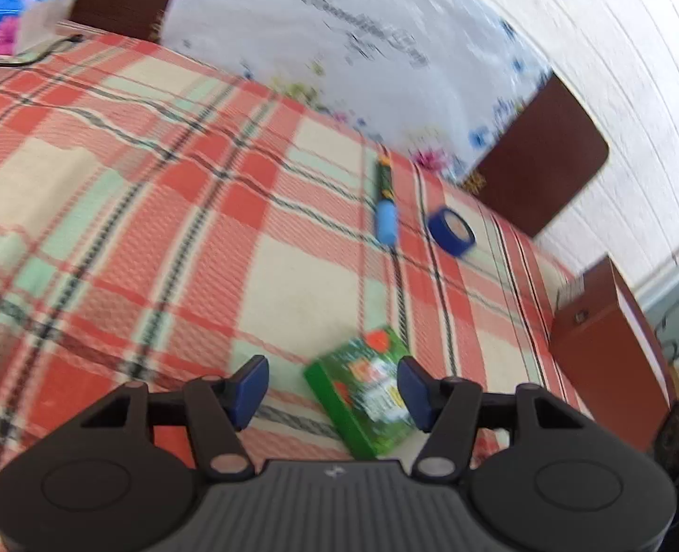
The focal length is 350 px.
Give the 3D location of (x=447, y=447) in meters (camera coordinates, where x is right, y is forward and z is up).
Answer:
(0.023, 0.065, -0.036)

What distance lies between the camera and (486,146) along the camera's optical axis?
0.445m

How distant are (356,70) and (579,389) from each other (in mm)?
466

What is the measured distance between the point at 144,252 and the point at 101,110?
0.472 ft

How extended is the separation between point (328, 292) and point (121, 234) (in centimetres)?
13.0

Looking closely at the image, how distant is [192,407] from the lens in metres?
0.079

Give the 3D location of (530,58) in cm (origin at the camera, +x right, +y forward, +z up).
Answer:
(24.6, 34.5, 28.2)

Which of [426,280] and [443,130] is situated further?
[443,130]

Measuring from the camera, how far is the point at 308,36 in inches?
13.43

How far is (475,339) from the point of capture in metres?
0.280

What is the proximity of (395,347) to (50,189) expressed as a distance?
0.722 ft

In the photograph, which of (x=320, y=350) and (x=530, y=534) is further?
(x=320, y=350)

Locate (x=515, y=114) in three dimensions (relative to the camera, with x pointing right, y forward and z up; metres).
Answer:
(0.240, 0.405, 0.221)

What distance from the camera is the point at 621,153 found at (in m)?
0.443

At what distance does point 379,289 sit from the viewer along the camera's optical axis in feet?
0.820

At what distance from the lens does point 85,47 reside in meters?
0.243

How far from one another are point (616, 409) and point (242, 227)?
458 millimetres

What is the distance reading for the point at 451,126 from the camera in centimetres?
42.5

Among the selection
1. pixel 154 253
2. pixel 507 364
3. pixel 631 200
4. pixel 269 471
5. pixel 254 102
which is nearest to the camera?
pixel 269 471

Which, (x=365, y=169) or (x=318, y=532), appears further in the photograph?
(x=365, y=169)

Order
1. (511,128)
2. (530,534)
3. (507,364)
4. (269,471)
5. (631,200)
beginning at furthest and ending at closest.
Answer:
(631,200), (511,128), (507,364), (269,471), (530,534)

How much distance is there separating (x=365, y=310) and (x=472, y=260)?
0.620ft

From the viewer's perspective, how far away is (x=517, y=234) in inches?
19.50
